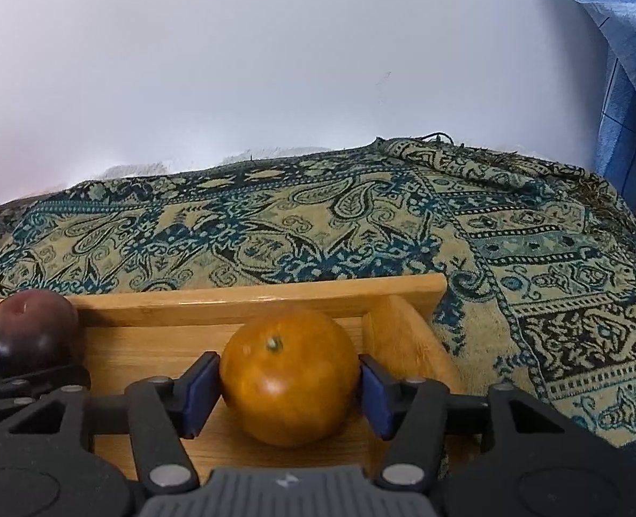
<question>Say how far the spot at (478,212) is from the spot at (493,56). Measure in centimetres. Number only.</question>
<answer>25.0</answer>
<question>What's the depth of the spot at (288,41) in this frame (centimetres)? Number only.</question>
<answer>39.5</answer>
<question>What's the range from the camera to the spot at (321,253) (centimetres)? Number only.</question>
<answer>26.0</answer>
